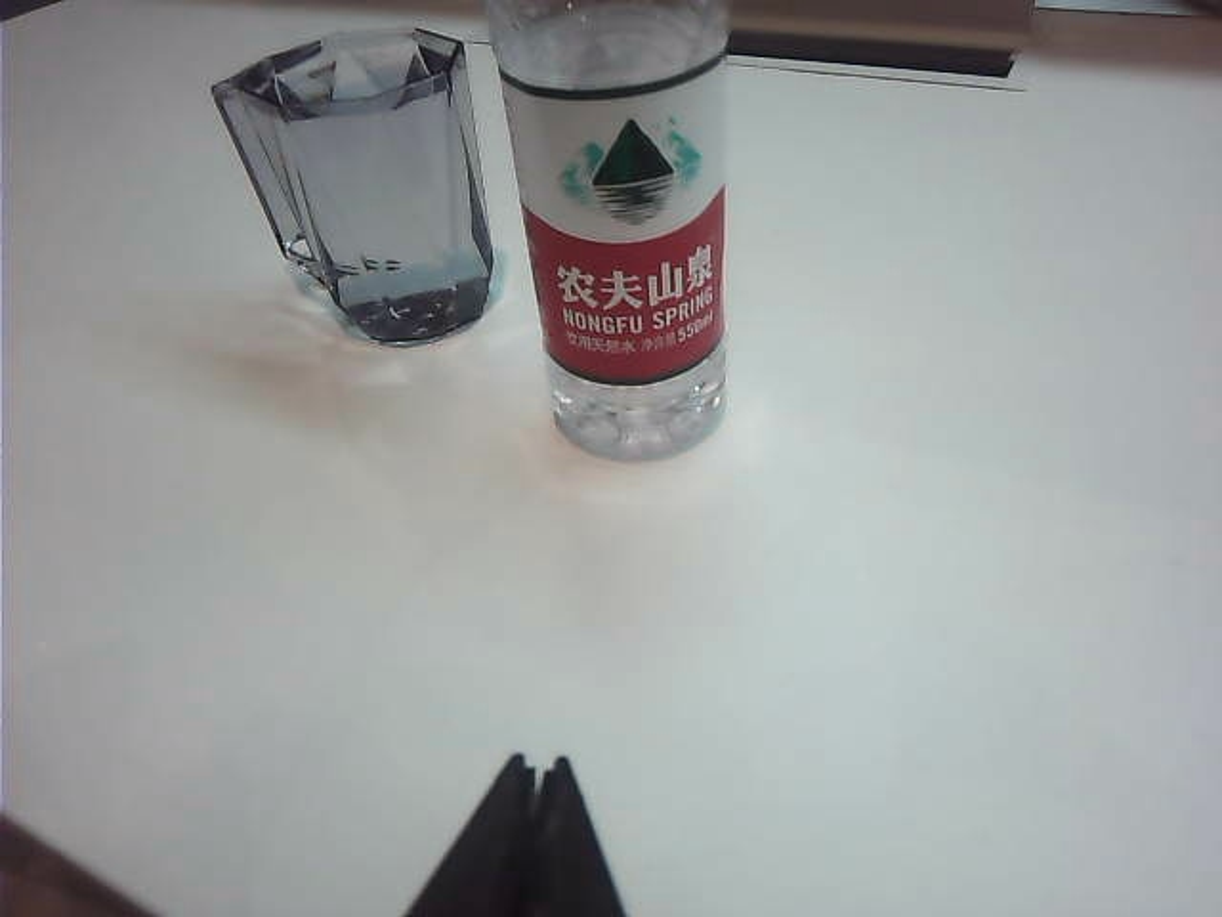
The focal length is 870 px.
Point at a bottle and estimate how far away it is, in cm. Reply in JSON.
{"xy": [613, 86], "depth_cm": 21.2}
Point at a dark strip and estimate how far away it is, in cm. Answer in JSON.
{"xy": [697, 71], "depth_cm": 21.6}
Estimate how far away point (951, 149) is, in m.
0.456
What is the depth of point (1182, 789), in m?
0.200
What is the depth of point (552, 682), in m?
0.237
